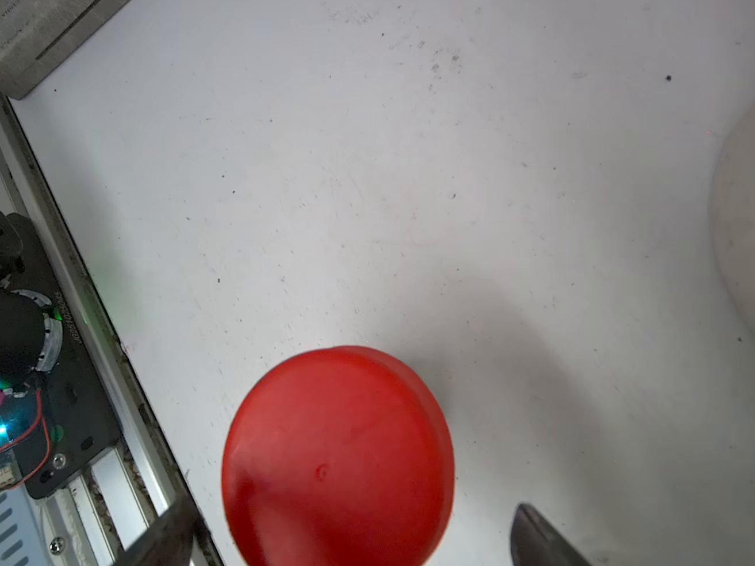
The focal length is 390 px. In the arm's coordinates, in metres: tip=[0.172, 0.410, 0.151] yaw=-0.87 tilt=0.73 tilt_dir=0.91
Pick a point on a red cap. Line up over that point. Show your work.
Red cap: pixel (339, 472)
Going straight down, the gripper lands at: (355, 520)
Gap right in the picture ≈ -0.004 m
Gap up in the picture ≈ 0.010 m
Picture right, in the arm's axes = (cos(yaw), sin(yaw)) = (cos(-0.87), sin(-0.87)) = (0.645, -0.764)
Picture up, in the arm's axes = (-sin(yaw), cos(yaw)) = (0.764, 0.645)
Move = gap right * picture right + gap up * picture up = -0.004 * (0.645, -0.764) + 0.010 * (0.764, 0.645) = (0.005, 0.010) m
Target = tip + move = (0.172, 0.410) + (0.005, 0.010) = (0.177, 0.420) m
Distance to move = sqrt(0.005^2 + 0.010^2) = 0.011 m
Already lined up (within 0.02 m)? 0.011 < 0.02, so yes
